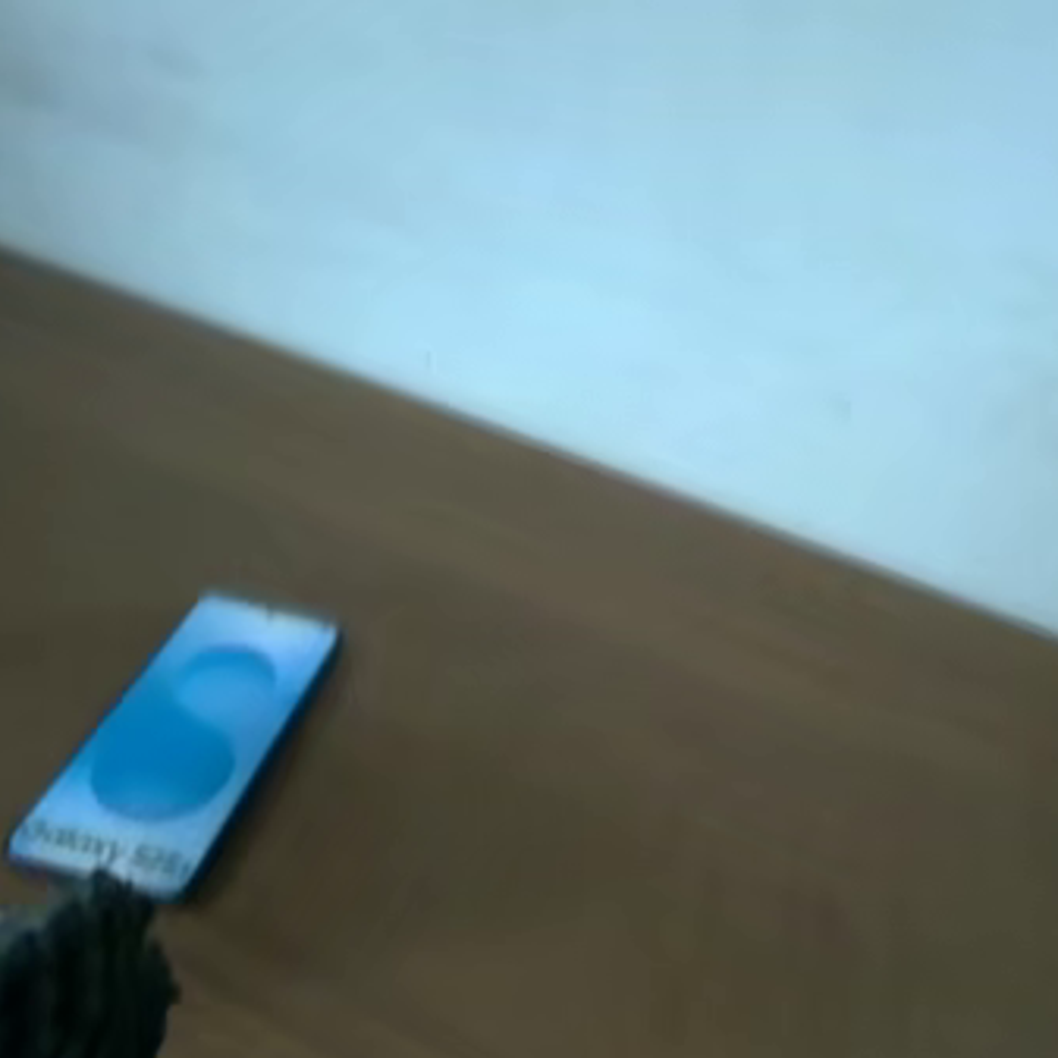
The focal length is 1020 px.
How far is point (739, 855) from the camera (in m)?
0.46
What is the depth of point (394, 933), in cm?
39.9
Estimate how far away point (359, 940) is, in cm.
39.4
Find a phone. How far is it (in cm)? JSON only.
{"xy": [136, 805], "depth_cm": 41.5}
